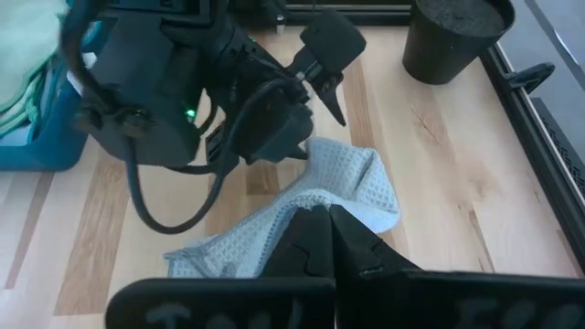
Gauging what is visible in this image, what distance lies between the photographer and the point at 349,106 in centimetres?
40.4

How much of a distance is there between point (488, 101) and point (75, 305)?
552 millimetres

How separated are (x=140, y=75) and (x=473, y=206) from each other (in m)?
0.36

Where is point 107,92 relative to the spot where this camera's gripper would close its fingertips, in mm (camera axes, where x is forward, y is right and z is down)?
(34, -101, -54)

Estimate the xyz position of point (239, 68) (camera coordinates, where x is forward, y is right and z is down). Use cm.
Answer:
(22.2, -4.0, -7.3)

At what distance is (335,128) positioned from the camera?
1.267 ft

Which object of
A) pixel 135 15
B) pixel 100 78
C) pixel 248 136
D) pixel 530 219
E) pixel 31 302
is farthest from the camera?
pixel 530 219

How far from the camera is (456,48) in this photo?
0.36 metres

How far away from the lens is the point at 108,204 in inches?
12.80

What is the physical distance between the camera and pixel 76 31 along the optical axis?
0.13m

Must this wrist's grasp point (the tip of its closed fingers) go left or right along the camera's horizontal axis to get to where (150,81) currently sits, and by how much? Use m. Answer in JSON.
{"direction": "left", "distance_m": 0.085}

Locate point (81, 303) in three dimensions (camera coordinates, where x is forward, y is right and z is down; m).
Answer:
(0.279, -0.201, 0.131)

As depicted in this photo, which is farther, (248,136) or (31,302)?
(31,302)

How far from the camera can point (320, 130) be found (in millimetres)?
384

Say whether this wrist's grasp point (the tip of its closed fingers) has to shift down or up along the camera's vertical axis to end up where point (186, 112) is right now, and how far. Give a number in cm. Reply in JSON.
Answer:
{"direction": "up", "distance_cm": 4.9}

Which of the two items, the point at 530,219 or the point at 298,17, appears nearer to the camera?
the point at 530,219

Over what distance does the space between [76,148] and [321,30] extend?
30.6 centimetres

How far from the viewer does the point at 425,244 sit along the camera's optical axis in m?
0.32

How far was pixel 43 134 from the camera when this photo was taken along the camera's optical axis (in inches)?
11.62

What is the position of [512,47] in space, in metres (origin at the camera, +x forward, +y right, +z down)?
(0.438, 0.327, -0.178)

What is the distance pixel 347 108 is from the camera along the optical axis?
0.40 m

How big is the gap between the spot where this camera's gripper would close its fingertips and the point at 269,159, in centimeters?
13.2

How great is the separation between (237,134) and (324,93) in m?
0.09

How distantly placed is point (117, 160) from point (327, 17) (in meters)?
0.28

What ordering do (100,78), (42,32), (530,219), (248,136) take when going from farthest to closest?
1. (530,219)
2. (42,32)
3. (248,136)
4. (100,78)

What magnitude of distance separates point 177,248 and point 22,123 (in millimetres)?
214

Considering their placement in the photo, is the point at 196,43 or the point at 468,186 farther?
the point at 468,186
